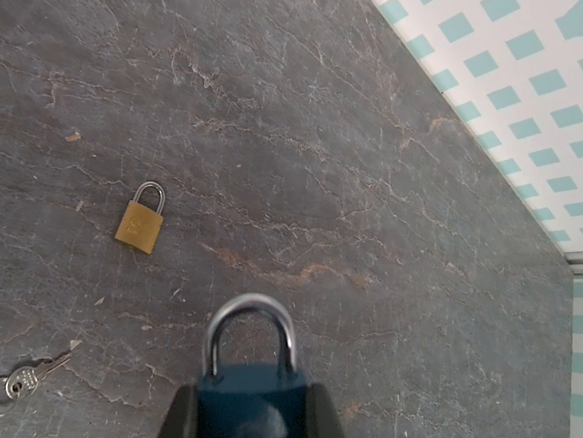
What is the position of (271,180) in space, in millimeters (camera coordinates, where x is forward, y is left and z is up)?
(331, 18, 30)

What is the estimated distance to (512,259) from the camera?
0.597 metres

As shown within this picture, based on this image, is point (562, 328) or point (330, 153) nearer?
point (330, 153)

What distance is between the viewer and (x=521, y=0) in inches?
18.09

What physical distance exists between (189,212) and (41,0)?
0.156 metres

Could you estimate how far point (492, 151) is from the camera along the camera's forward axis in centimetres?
64.5

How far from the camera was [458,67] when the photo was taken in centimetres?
54.9

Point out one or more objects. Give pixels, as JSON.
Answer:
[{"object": "shackle", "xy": [247, 326]}]

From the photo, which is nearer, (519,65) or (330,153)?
(330,153)

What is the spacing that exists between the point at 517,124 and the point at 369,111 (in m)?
0.282

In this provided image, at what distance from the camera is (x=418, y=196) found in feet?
1.538

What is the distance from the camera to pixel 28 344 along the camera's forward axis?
20.7 cm

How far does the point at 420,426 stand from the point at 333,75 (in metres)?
0.323

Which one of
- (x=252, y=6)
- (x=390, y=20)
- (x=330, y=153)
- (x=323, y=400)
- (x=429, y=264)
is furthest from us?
(x=390, y=20)

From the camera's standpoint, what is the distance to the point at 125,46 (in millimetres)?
259

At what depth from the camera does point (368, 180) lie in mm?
414

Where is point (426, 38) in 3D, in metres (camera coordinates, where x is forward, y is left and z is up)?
(0.528, -0.170, 0.217)

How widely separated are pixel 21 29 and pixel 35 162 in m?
0.076
